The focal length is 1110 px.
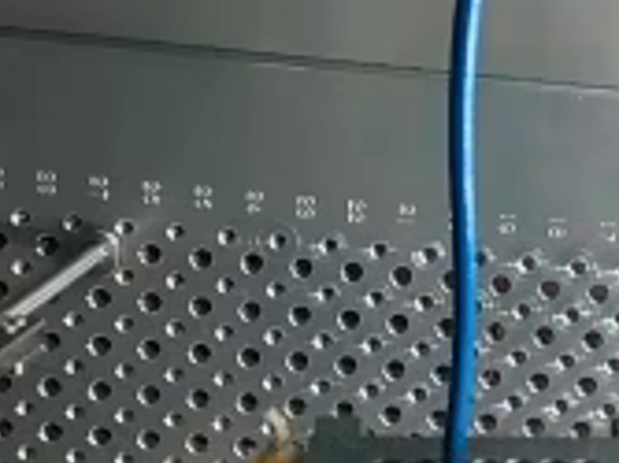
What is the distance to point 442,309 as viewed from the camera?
447 mm

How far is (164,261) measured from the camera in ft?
1.503

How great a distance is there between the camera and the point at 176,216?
1.488 feet

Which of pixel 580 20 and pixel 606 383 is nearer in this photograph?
pixel 580 20

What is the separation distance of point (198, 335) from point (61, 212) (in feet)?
0.232

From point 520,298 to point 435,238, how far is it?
42mm

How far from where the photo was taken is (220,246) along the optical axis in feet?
1.489

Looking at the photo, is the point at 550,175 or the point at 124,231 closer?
the point at 550,175

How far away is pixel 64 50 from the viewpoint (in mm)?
445

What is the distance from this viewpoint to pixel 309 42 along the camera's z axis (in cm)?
43.2

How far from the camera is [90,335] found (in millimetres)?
469

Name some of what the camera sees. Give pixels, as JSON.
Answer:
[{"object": "blue cable", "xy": [461, 161]}]

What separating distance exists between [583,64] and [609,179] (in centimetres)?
4.5

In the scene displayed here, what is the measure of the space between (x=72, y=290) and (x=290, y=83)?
123 mm

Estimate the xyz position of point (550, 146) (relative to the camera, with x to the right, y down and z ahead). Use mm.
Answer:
(93, -33, 428)

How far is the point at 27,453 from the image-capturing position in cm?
48.6

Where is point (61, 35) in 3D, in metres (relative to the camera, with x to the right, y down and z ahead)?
(-0.091, -0.073, 0.447)
